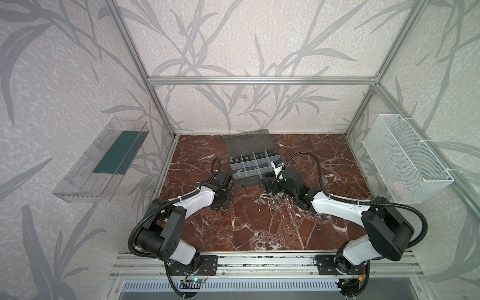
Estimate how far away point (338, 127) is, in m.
1.257
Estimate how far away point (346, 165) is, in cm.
108.6
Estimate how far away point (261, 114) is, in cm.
117.1
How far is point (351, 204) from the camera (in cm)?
51.9
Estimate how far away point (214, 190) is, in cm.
65.3
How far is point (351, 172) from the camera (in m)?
1.056
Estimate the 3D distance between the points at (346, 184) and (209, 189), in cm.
75.4
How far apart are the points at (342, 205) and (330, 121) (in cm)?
81.4
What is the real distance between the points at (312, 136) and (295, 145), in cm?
15.8
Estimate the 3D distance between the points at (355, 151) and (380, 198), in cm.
80.4
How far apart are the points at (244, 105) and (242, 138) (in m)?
0.222
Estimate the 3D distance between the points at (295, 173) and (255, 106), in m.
0.595
